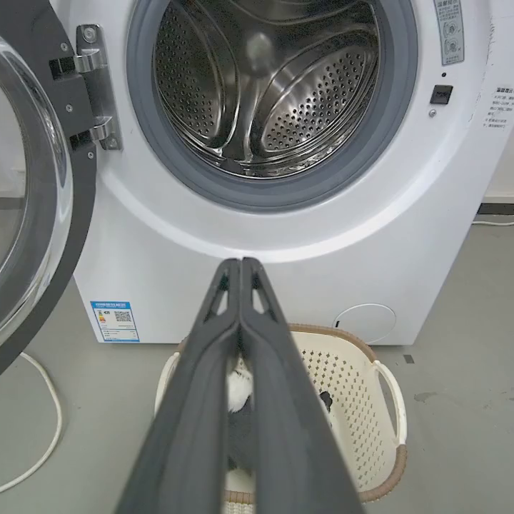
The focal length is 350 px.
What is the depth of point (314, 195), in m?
0.49
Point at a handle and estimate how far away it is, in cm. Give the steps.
Location: (381, 366)
Endpoints: (383, 364), (406, 437)
Size in pixels = √((406 − 383)² + (437 − 364)²) = 77 px
Physical size ≈ 9.4 cm
Distance = focal length × physical size / size in pixels = 350 × 9.4 / 77 = 42.7 cm
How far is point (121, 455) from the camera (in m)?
0.53
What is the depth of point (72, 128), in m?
0.36
